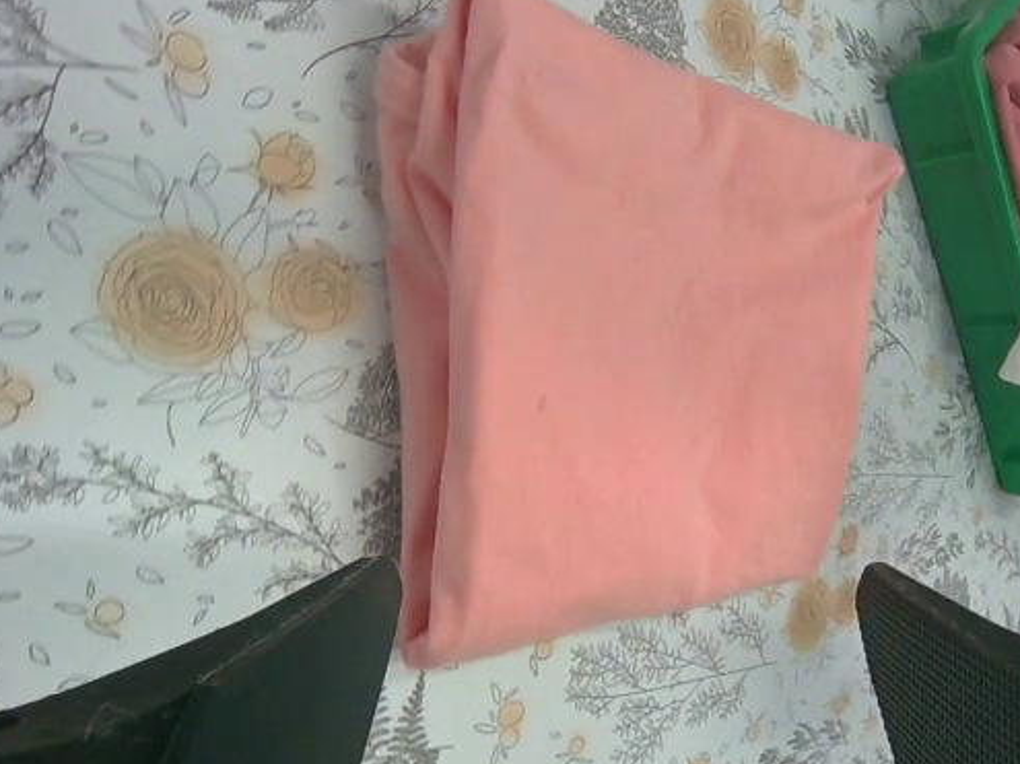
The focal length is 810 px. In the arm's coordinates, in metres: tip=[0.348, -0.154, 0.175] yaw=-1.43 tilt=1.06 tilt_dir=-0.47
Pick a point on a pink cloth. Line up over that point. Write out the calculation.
Pink cloth: at (633, 246)
Going straight down, the gripper lands at: (276, 505)
Error right in the picture ≈ 0.114 m
Error up in the picture ≈ 0.092 m
Picture right, in the arm's axes = (cos(yaw), sin(yaw)) = (cos(-1.43), sin(-1.43)) = (0.140, -0.990)
Picture up, in the arm's axes = (-sin(yaw), cos(yaw)) = (0.990, 0.140)
Move = error right × picture right + error up × picture up = 0.114 × (0.140, -0.990) + 0.092 × (0.990, 0.140) = (0.107, -0.100) m
New position = tip + move = (0.348, -0.154) + (0.107, -0.100) = (0.455, -0.254) m
Length of the move = √(0.107² + (-0.100)²) = 0.146 m
Already lined up (within 0.02 m)? 0.146 ≥ 0.02, so no
